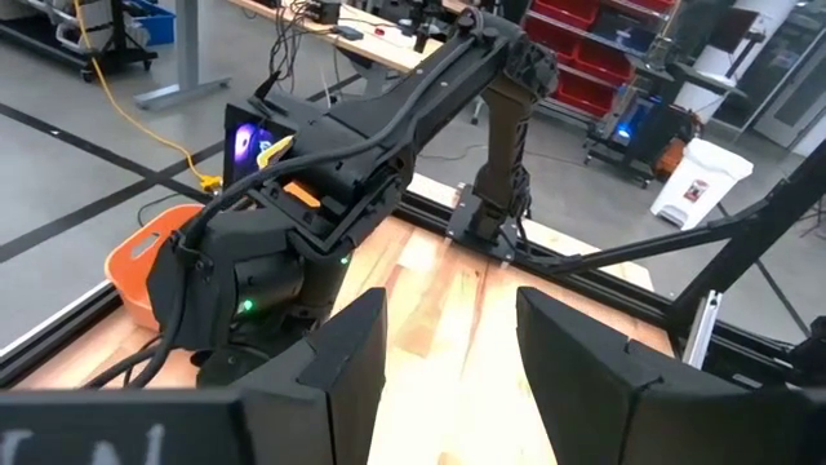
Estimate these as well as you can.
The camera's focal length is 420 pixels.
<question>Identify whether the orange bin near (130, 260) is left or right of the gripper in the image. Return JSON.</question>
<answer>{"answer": "left"}</answer>
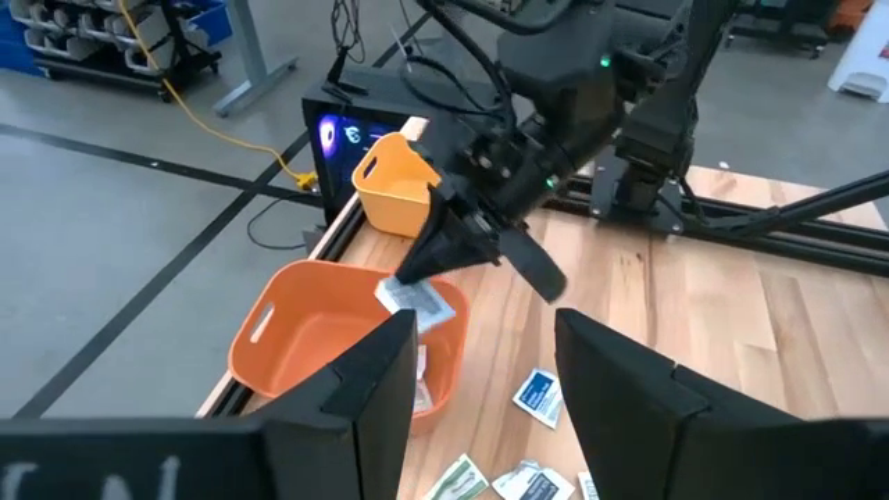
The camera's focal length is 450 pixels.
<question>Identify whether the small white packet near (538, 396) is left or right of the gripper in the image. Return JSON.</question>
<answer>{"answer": "right"}</answer>
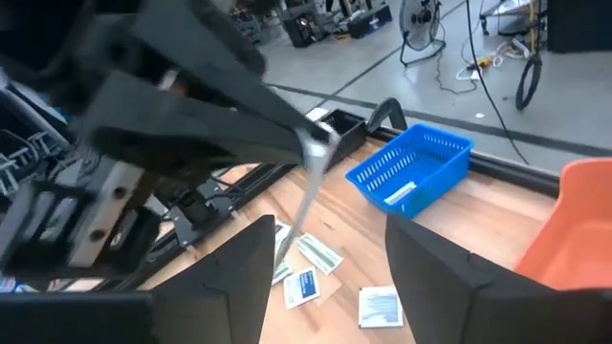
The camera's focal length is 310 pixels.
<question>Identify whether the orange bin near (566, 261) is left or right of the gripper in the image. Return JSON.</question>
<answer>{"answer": "right"}</answer>
